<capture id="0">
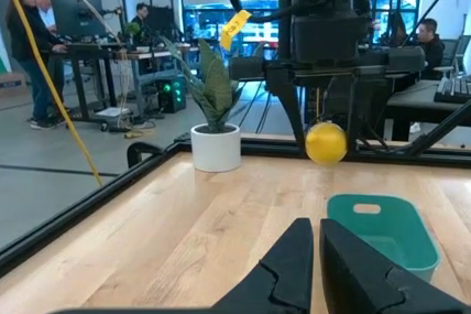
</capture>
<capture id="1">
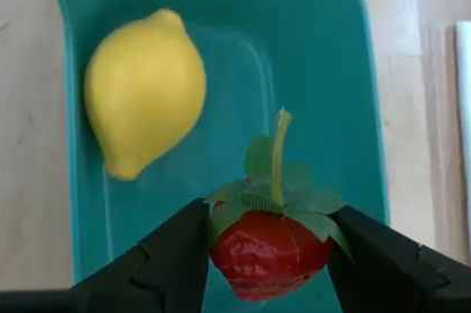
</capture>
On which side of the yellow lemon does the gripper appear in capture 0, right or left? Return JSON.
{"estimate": "left"}
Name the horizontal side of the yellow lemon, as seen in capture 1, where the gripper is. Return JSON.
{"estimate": "right"}
